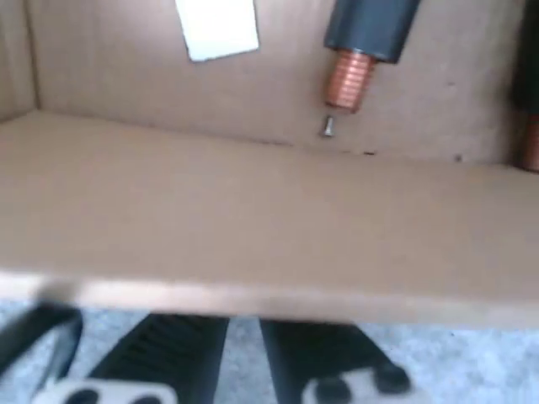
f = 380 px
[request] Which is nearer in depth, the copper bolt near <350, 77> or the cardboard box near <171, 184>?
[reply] cardboard box
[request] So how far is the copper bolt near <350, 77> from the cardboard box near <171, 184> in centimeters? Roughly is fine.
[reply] 5
